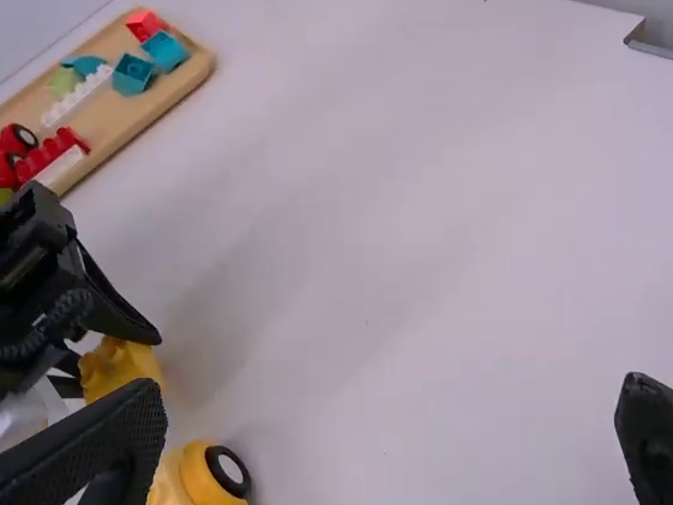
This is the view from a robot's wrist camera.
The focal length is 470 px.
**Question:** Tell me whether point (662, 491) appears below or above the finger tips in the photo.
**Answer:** Below.

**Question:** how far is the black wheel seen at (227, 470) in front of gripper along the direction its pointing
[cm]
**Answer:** 7.7 cm.

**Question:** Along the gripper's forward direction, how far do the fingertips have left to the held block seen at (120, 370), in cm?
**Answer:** 12.1 cm.

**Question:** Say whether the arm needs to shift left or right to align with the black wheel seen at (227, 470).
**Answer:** Left.

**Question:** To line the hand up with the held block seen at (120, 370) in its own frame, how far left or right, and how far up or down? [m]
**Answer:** Left 0.143 m; down 0.104 m.

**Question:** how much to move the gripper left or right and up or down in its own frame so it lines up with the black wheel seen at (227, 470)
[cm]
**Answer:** Left 7.5 cm; down 12.4 cm.

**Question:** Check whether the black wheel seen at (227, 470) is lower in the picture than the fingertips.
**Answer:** Yes.

